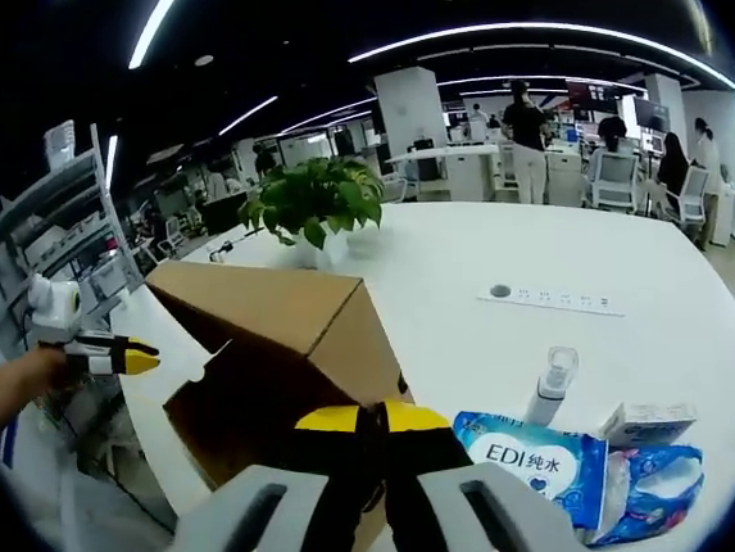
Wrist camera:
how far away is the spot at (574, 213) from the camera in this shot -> 0.690 m
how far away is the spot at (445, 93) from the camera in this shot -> 5.236 m
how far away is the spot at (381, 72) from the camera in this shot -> 4.485 m
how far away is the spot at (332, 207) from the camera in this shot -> 0.620 m
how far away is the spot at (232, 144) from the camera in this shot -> 5.364 m
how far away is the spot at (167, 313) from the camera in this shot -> 0.727 m
